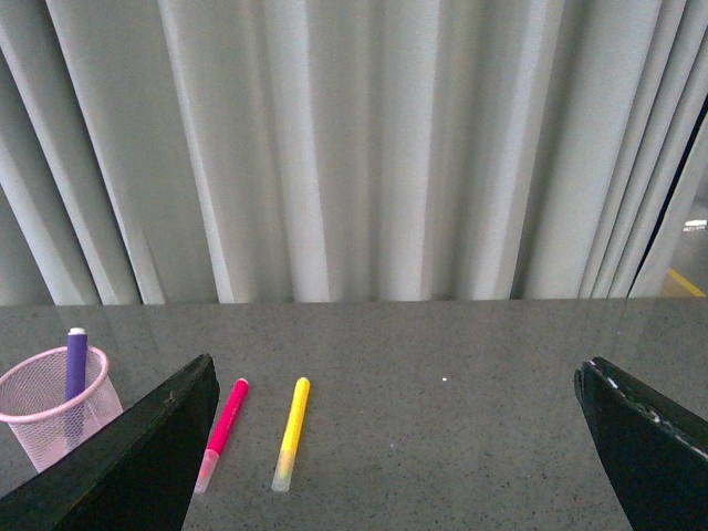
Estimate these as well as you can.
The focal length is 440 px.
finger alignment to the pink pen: Left 0.141m; down 0.287m
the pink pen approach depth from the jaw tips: 0.229m
